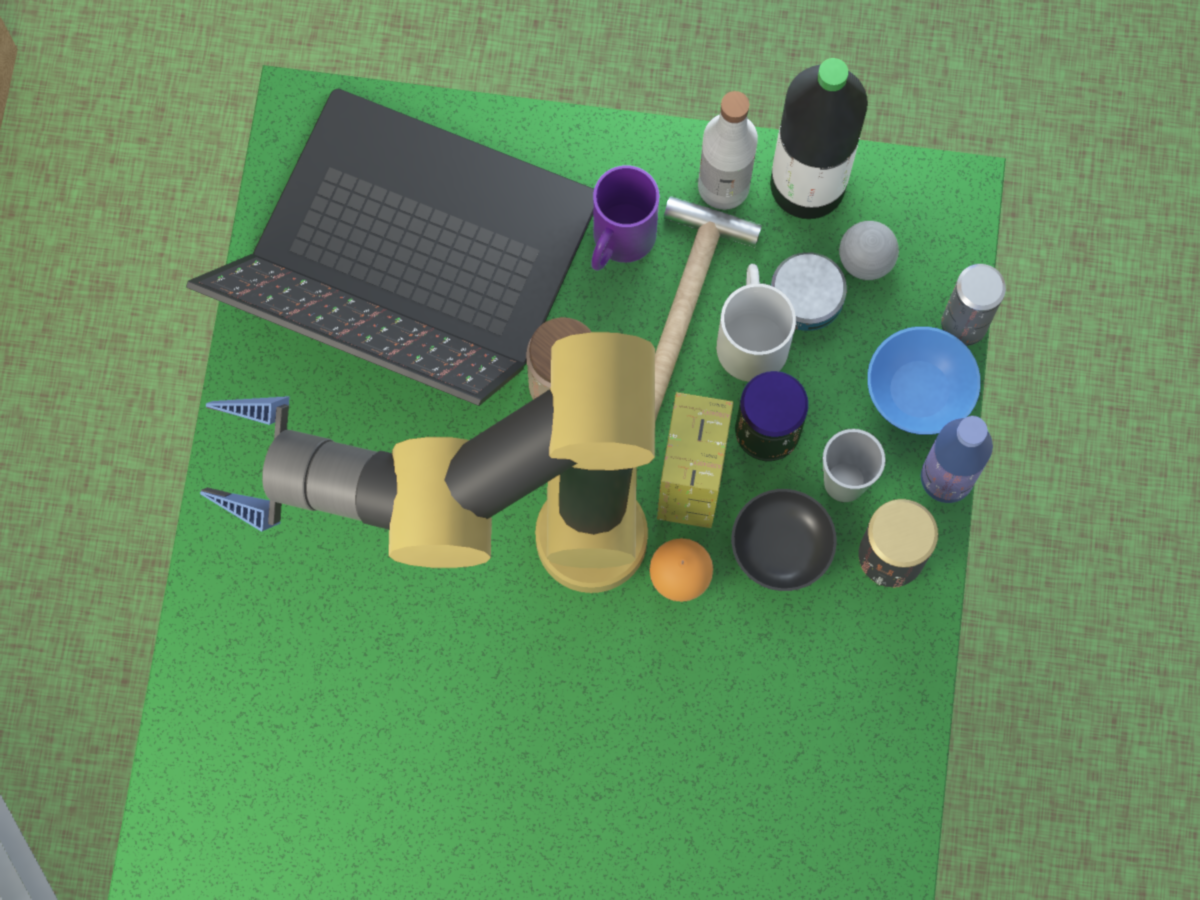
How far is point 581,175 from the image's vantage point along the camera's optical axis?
2.836 m

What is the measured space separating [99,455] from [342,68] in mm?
718

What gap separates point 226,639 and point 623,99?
1.439 metres

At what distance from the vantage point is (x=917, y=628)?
2694 millimetres

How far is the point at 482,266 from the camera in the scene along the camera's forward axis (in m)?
2.792

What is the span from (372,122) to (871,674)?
854mm

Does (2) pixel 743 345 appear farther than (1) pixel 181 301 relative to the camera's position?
No

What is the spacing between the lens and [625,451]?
2179 millimetres

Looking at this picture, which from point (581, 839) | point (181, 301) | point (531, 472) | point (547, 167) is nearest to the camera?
point (531, 472)

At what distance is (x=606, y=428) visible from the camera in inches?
84.84

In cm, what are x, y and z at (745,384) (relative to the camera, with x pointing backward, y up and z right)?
(-276.8, 7.4, 16.4)

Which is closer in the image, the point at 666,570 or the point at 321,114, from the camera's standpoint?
the point at 666,570

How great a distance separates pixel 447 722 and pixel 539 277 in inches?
20.37

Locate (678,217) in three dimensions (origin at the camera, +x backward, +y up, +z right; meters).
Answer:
(-2.800, 0.266, 0.090)

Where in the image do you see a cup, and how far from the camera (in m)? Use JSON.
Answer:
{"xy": [851, 464], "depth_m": 2.739}

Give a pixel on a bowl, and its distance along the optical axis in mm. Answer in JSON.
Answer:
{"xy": [783, 540], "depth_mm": 2716}

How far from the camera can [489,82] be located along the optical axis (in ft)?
12.585

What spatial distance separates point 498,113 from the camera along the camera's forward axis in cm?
285.6

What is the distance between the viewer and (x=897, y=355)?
9.068 feet
